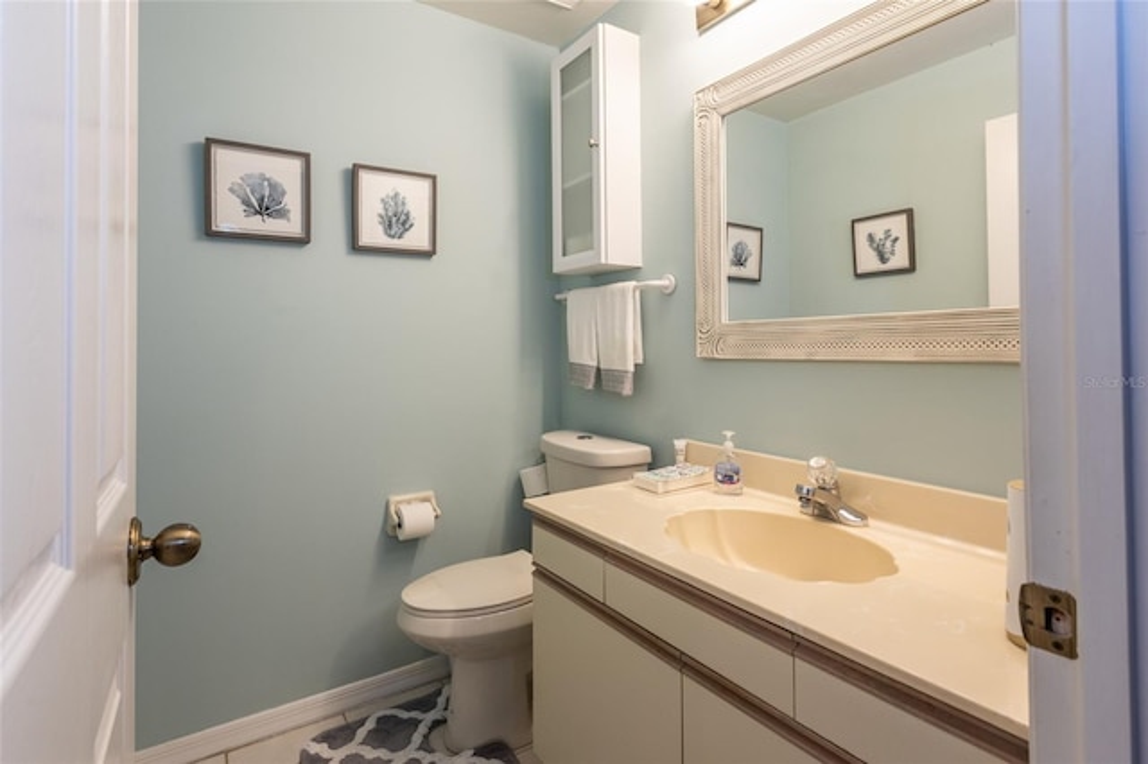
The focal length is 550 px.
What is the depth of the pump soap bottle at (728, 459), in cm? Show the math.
Endpoints: (726, 430), (728, 494)
Real span ≈ 16.4 cm
Span in the image = √((728 − 726)² + (494 − 430)²) = 64 px
Distance from the camera = focal length × real span / span in the image = 550 × 16.4 / 64 = 140.9 cm
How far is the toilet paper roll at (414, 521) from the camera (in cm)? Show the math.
Endpoints: (396, 514), (438, 514)
Real span ≈ 13.6 cm
Span in the image = 438 − 396 = 42 px
Distance from the camera = focal length × real span / span in the image = 550 × 13.6 / 42 = 178.1 cm
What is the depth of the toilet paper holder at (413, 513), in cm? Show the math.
Endpoints: (386, 514), (441, 514)
Real span ≈ 18.7 cm
Span in the image = 441 − 386 = 55 px
Distance from the camera = focal length × real span / span in the image = 550 × 18.7 / 55 = 187.0 cm
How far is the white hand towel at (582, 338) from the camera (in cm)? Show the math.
Endpoints: (582, 288), (584, 388)
Real span ≈ 34.8 cm
Span in the image = √((584 − 582)² + (388 − 288)²) = 100 px
Distance from the camera = focal length × real span / span in the image = 550 × 34.8 / 100 = 191.4 cm
